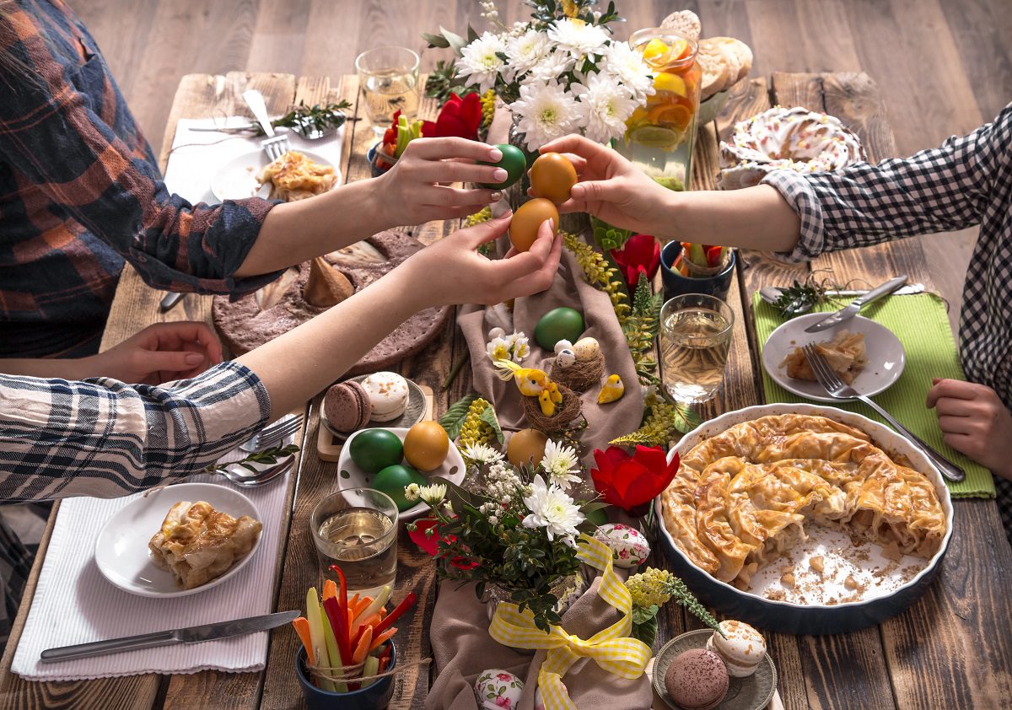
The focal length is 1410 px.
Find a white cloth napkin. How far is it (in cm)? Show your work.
Pixel: (131, 614)
Edge pixels: (25, 622), (272, 573)
Size in pixels = sqrt((272 - 25)^2 + (622 - 573)^2) = 252 px
Physical size: about 23.2 cm
Distance = focal length * physical size / size in pixels = 1410 * 23.2 / 252 = 129.8 cm
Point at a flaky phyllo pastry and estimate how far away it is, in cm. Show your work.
Pixel: (793, 495)
Edge pixels: (661, 498), (934, 491)
Size in pixels = sqrt((934 - 661)^2 + (498 - 491)^2) = 273 px
Physical size: about 25.5 cm
Distance = focal length * physical size / size in pixels = 1410 * 25.5 / 273 = 131.7 cm
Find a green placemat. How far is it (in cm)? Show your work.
Pixel: (914, 379)
Edge pixels: (756, 293), (993, 481)
Size in pixels = sqrt((993 - 756)^2 + (481 - 293)^2) = 303 px
Physical size: about 32.1 cm
Distance = focal length * physical size / size in pixels = 1410 * 32.1 / 303 = 149.4 cm
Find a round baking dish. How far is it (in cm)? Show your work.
Pixel: (795, 610)
Edge pixels: (676, 572), (951, 508)
Size in pixels = sqrt((951 - 676)^2 + (572 - 508)^2) = 282 px
Physical size: about 25.0 cm
Distance = focal length * physical size / size in pixels = 1410 * 25.0 / 282 = 125.0 cm
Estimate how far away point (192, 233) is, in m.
1.529
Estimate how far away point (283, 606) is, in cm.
130.6
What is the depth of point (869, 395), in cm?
144.6
